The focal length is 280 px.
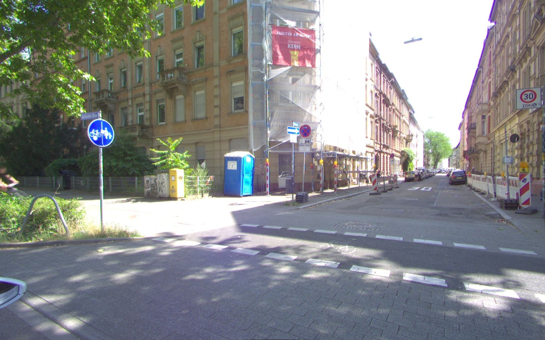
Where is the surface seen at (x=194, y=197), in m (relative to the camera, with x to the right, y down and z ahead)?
(-3.65, 0.99, 13.01)

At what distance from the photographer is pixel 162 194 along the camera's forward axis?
1269cm

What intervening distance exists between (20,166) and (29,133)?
2.64m

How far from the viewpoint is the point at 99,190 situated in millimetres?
16777

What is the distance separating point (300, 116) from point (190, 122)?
9.07 metres

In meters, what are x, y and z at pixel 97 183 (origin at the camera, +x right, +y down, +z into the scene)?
(-11.57, 0.55, 18.37)

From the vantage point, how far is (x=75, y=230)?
6335mm

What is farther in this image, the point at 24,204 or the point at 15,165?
the point at 15,165

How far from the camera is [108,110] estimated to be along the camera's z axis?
2714 cm

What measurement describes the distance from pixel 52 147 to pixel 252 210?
21.5 metres

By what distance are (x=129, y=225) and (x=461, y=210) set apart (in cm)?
1201

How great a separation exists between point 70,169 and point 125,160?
341 inches

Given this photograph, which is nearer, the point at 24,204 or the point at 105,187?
the point at 24,204

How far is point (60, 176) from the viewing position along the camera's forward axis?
20.9 meters

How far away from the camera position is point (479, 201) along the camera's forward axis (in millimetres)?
13720

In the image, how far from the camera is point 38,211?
21.1ft

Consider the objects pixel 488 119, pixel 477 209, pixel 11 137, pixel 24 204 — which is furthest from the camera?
pixel 488 119

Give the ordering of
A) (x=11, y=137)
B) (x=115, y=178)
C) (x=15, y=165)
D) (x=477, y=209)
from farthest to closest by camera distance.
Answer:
(x=15, y=165)
(x=11, y=137)
(x=115, y=178)
(x=477, y=209)

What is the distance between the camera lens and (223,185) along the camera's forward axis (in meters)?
17.1

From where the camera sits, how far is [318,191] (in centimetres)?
1873

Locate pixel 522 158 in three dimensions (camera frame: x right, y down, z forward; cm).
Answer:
(1657, -108, 1852)

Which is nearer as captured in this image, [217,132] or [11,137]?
[217,132]

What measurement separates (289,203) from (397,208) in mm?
4390
